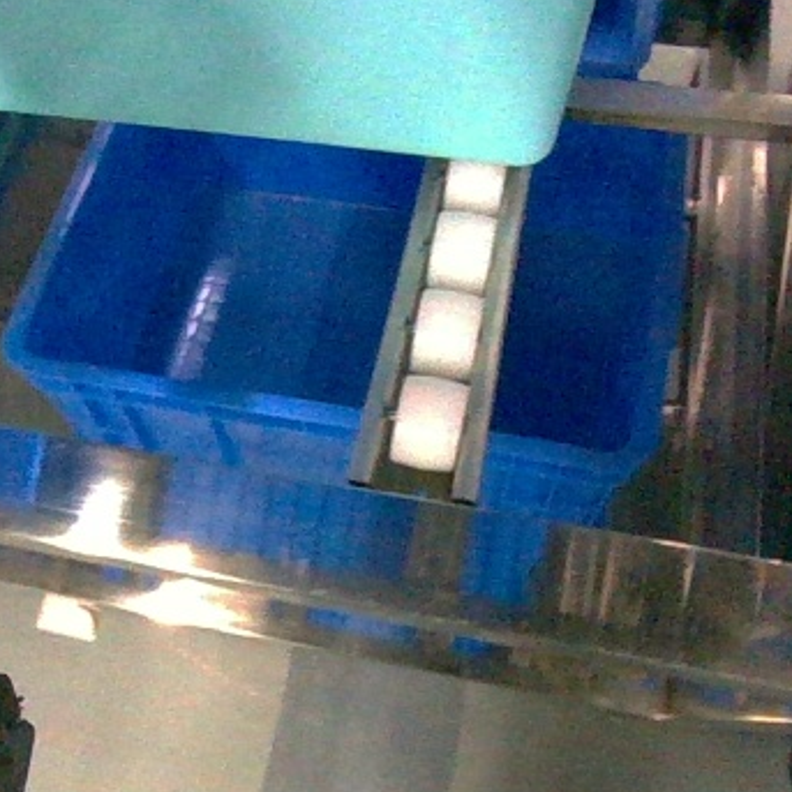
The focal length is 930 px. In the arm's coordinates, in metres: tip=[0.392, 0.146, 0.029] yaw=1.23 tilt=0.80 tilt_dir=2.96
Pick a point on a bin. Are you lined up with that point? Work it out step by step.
Bin: at (195, 10)
Going straight down, the gripper lands at: (479, 742)
Gap right in the image ≈ -0.079 m
Gap up in the image ≈ 0.225 m
Image right, in the arm's axes = (cos(yaw), sin(yaw)) = (cos(1.23), sin(1.23)) = (0.334, 0.942)
Image up, in the arm's axes = (-sin(yaw), cos(yaw)) = (-0.942, 0.334)
Move = gap right × image right + gap up × image up = -0.079 × (0.334, 0.942) + 0.225 × (-0.942, 0.334) = (-0.238, 0.001) m
Goal = tip + move = (0.392, 0.146) + (-0.238, 0.001) = (0.154, 0.147) m
Length of the move = √((-0.238)² + 0.001²) = 0.238 m
Lined up (within 0.02 m)? 0.238 ≥ 0.02, so no
